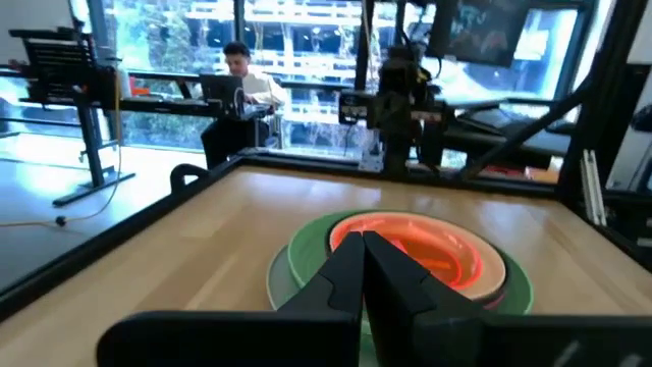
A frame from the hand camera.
Estimate the distance from the camera to the point at (484, 253). Reply in plain English. Close to 36.7 cm.
Estimate the camera's range to the point at (578, 110). Reply in plain English. The depth is 64.4 cm.
Estimate the true distance between the point at (439, 129) and the point at (569, 257). Reply in plain English. ~27.7 cm
The point at (327, 83) vs the point at (439, 129): how much deeper into the scene is the first? Reply in plain English. Just about 233.5 cm.
At what distance from the camera does the point at (136, 262) appear? Reply in plain English. Somewhere near 40.9 cm.
I need the actual distance from the point at (136, 262) to the point at (327, 83), not the on-screen one. Reply in plain English. approx 270.5 cm
